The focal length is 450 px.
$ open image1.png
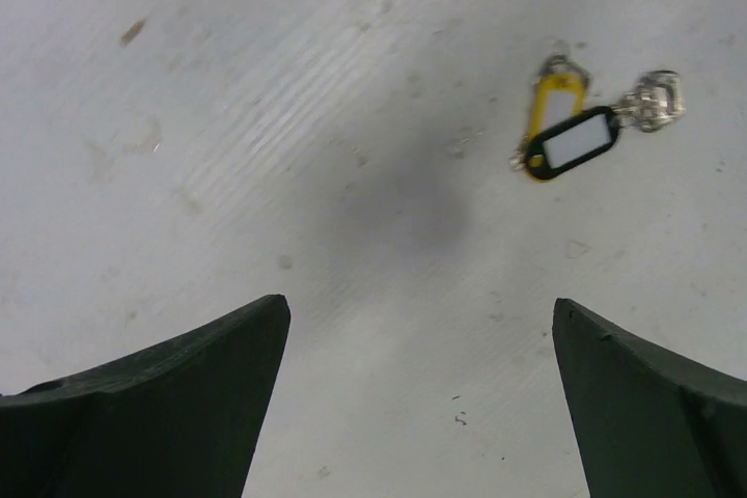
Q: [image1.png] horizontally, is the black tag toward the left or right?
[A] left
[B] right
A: B
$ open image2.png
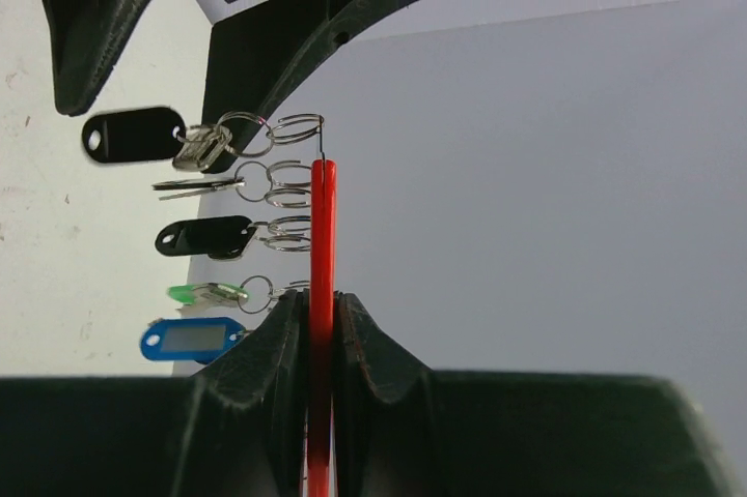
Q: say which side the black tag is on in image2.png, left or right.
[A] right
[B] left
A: B
